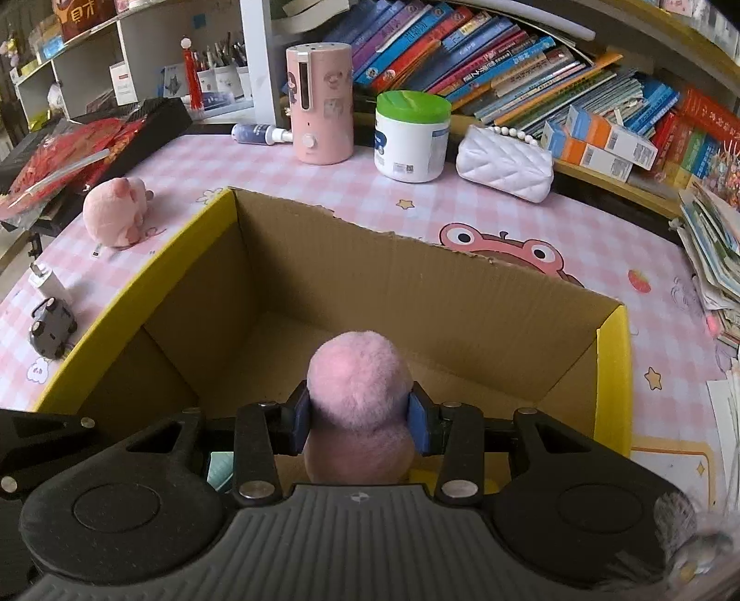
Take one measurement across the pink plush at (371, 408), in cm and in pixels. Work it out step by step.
Physical span ≈ 3.3 cm
Endpoints: (312, 408), (407, 408)
Span in the image = 407 − 312 = 95 px
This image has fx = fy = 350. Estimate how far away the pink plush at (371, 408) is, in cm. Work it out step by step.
Distance from the camera = focal length × physical span / span in the image = 350 × 3.3 / 95 = 12.2 cm
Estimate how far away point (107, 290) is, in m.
0.31
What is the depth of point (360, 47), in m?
0.45
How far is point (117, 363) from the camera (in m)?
0.15
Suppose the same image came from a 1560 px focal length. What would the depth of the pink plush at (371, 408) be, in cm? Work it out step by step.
Distance from the camera = focal length × physical span / span in the image = 1560 × 3.3 / 95 = 54.2 cm
